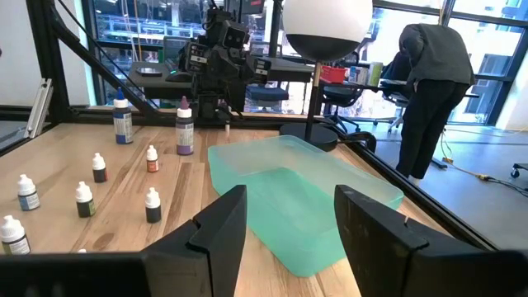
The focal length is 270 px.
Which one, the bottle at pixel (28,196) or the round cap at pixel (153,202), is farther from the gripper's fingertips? the bottle
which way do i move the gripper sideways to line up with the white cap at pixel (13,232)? left
